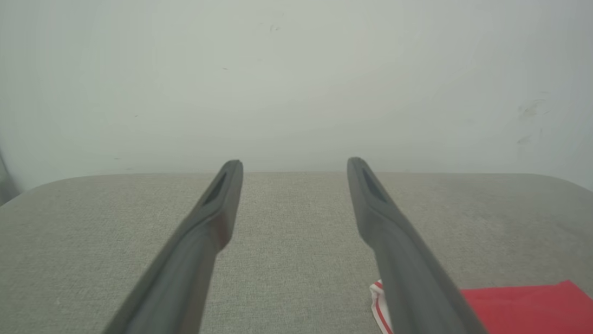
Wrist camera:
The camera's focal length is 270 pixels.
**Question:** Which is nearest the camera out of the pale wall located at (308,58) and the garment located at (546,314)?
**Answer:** garment

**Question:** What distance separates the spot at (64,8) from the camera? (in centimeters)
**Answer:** 50.8

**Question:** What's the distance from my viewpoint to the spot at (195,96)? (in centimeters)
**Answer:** 60.9

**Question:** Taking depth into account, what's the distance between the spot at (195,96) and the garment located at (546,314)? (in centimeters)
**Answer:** 67.3

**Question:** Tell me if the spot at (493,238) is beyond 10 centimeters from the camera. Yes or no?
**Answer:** Yes.

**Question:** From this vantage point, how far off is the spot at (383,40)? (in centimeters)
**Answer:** 58.5

